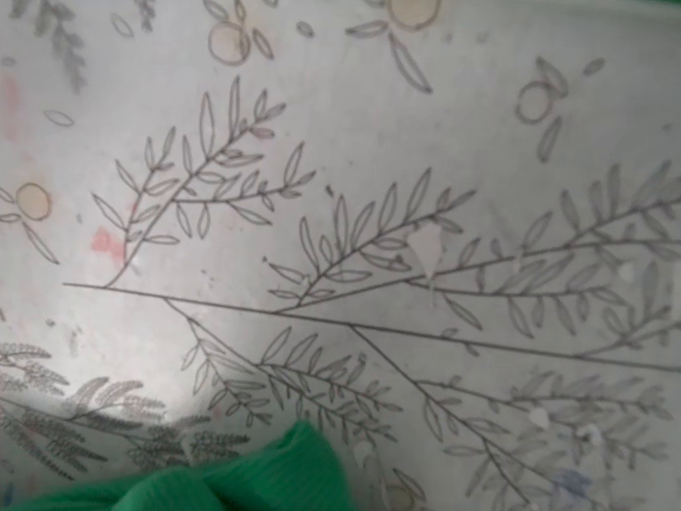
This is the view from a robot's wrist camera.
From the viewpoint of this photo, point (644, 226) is 8.5 centimeters away.
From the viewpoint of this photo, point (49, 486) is 10.6 centimeters away.
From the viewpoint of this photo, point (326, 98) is 8.4 centimeters away.
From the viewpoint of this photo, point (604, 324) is 8.9 centimeters away.
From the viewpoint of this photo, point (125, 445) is 10.2 centimeters away.
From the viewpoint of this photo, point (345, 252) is 8.9 centimeters away.
